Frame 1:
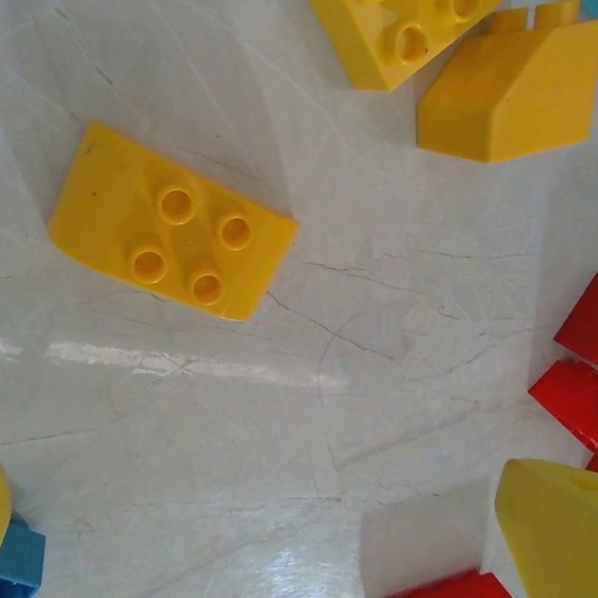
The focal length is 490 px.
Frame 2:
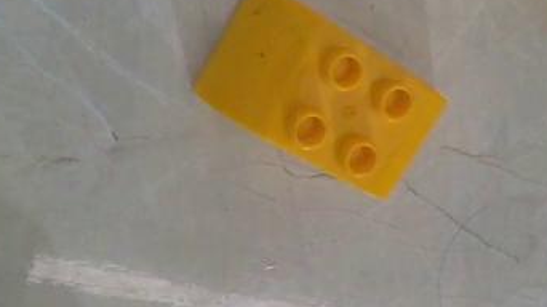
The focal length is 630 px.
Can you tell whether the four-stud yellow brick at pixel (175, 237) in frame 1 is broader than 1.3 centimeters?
Yes
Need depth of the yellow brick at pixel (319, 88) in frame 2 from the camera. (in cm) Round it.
Approximately 15 centimeters
